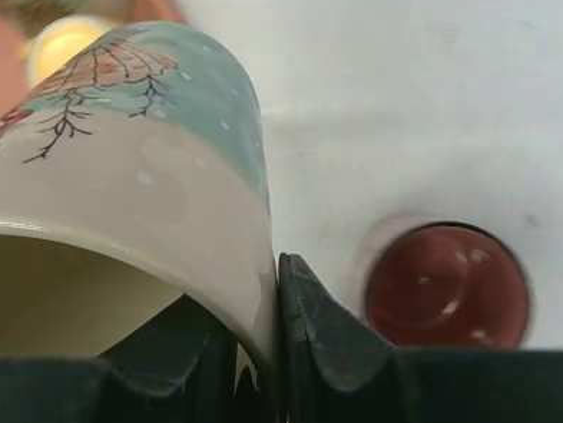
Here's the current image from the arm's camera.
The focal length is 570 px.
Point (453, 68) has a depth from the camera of 15.8 inches.
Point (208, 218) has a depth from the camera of 4.1 inches.
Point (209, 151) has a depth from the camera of 4.7 inches.
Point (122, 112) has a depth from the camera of 4.4 inches.
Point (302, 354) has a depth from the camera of 3.2 inches.
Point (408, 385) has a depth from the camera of 1.3 inches.
